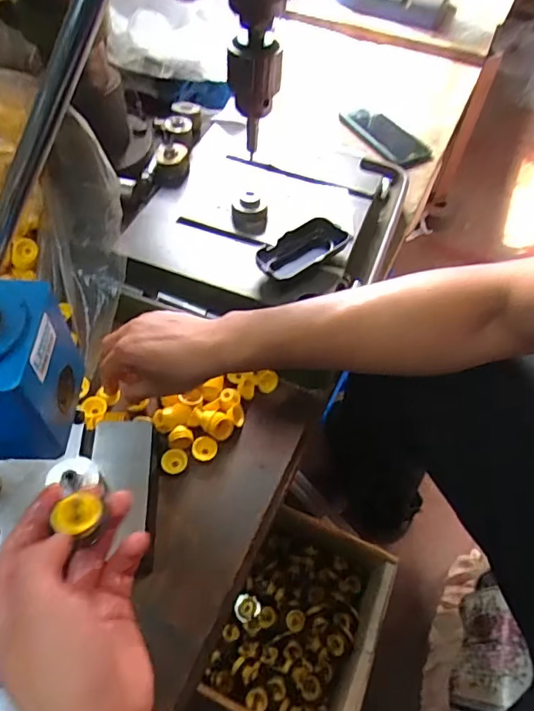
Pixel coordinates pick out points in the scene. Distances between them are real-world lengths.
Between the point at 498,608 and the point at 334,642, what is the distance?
20.5 centimetres

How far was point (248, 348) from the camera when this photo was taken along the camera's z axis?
42.1 cm

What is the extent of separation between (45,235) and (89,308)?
10.9 centimetres

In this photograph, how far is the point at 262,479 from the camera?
1.593 ft

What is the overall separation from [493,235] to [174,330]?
3.829 feet

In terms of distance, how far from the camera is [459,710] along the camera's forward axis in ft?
1.739

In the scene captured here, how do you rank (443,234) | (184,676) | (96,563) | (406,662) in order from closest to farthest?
1. (96,563)
2. (184,676)
3. (406,662)
4. (443,234)

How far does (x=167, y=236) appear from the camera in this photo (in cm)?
56.8

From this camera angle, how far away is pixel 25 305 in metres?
0.239

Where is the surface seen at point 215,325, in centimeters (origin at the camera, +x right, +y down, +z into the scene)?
(-4.5, -2.6, 43.4)

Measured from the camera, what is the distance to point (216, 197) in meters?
0.603

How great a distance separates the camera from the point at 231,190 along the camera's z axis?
0.600m

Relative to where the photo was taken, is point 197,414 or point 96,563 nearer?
point 96,563

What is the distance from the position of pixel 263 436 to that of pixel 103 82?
0.441m

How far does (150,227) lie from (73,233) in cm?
9.1

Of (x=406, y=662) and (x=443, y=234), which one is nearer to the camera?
(x=406, y=662)

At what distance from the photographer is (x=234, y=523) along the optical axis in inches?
18.18

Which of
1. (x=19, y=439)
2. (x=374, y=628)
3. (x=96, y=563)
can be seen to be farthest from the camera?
(x=374, y=628)

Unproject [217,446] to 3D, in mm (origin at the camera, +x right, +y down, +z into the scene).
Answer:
(-49, 91, 490)

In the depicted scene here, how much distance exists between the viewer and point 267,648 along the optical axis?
637mm

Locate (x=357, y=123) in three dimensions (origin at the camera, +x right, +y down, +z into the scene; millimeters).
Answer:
(148, -378, 807)

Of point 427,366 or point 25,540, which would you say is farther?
point 427,366

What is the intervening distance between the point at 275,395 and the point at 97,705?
350 millimetres
